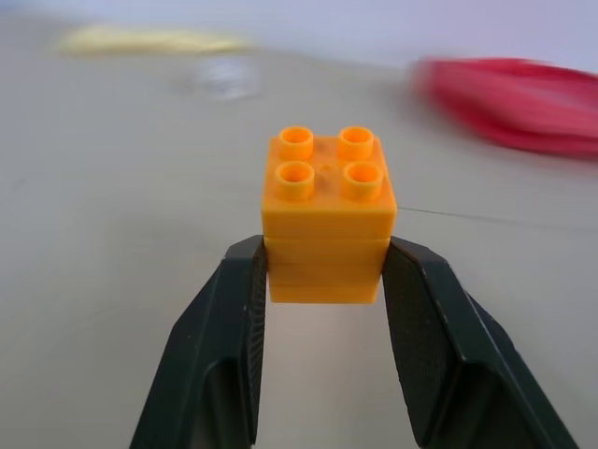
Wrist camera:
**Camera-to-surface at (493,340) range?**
Approximately 62 millimeters.

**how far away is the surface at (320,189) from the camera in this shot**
Approximately 89 millimeters.

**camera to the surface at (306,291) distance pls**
Approximately 103 millimeters.

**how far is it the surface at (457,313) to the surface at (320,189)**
Approximately 42 millimeters.

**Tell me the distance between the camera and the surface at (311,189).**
Approximately 87 millimeters.

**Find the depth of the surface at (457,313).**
Approximately 63 millimeters.

